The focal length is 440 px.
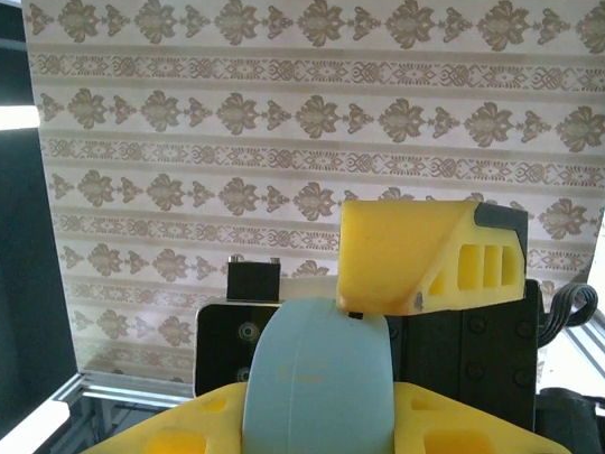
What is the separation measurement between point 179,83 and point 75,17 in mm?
205

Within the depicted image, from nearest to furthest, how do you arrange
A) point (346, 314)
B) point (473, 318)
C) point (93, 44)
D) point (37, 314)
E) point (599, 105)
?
point (346, 314)
point (473, 318)
point (599, 105)
point (93, 44)
point (37, 314)

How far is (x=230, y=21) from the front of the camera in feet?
2.31

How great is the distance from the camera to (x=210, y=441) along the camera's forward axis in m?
0.07

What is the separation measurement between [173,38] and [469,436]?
778mm

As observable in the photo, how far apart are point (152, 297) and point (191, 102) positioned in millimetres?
385

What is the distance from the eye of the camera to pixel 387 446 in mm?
73

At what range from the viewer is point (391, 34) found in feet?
2.20

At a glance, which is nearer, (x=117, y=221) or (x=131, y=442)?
(x=131, y=442)

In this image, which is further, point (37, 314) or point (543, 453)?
point (37, 314)

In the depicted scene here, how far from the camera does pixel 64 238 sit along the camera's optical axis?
34.02 inches

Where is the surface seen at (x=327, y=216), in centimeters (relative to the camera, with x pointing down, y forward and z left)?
(-1.7, 76.2, -4.4)

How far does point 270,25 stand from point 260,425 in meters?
0.71

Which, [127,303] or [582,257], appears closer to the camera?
[582,257]

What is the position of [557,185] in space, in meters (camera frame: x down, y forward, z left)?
(-0.066, 0.682, -0.405)

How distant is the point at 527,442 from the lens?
0.07 metres

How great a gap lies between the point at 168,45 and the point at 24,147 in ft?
6.43

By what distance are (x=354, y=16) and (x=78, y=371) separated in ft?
2.96

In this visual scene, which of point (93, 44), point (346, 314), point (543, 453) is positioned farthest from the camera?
point (93, 44)

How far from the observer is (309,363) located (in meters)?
0.08

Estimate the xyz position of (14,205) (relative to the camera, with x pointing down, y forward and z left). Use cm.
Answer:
(-11.4, 237.2, 155.2)

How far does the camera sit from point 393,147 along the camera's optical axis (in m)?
0.71

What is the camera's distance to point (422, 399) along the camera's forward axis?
0.08 m
